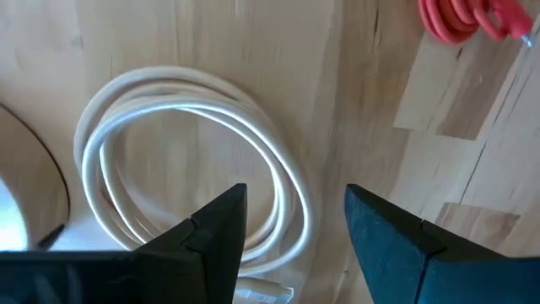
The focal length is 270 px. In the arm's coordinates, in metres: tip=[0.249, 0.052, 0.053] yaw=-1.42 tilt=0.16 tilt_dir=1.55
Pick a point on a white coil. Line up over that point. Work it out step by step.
White coil: pixel (194, 160)
Going straight down, the gripper lands at: (301, 169)
Error right in the picture ≈ -0.070 m
Error up in the picture ≈ -0.007 m (as if seen from straight overhead; perspective puts the point's pixel above the landing spot)
Picture right, in the arm's axes = (cos(yaw), sin(yaw)) = (cos(-1.42), sin(-1.42)) = (0.150, -0.989)
Picture up, in the arm's axes = (-sin(yaw), cos(yaw)) = (0.989, 0.150)
Move = error right × picture right + error up × picture up = -0.070 × (0.150, -0.989) + (-0.007) × (0.989, 0.150) = (-0.017, 0.068) m
New position = tip + move = (0.249, 0.052) + (-0.017, 0.068) = (0.232, 0.120) m
Length of the move = √((-0.017)² + 0.068²) = 0.070 m
Lined up already (within 0.02 m)? 0.070 ≥ 0.02, so no
